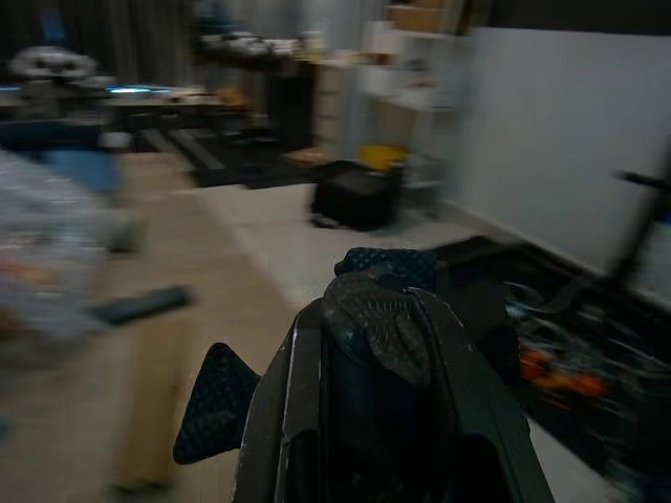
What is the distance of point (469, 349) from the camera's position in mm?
79

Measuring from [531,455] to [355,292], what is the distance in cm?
4.7

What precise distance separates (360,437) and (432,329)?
2.4 centimetres

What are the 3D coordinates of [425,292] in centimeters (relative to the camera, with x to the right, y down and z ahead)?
(2.0, 1.0, 9.4)

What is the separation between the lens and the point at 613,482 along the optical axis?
91.6 cm

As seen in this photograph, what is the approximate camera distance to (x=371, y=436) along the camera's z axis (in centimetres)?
7.8

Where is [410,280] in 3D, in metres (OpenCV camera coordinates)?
(0.021, 0.009, 0.120)

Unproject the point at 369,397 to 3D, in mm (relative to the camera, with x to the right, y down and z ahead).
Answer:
(6, 27, 77)

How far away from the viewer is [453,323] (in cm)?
8.5

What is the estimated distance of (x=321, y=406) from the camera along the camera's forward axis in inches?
2.77

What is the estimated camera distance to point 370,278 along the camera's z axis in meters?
0.11

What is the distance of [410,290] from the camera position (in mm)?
96

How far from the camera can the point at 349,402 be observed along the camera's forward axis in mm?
77

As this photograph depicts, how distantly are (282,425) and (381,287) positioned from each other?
0.04 metres

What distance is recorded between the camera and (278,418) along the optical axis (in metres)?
0.07
